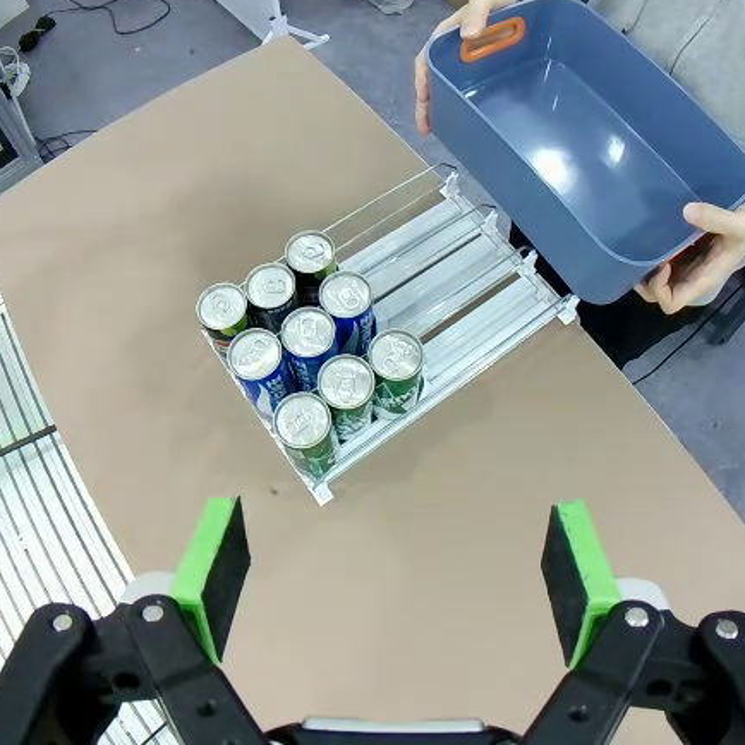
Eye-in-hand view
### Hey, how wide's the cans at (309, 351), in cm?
4.9 cm

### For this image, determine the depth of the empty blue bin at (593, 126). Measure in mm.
580 mm

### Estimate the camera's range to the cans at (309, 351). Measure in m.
0.565 m

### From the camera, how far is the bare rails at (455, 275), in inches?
29.6 in

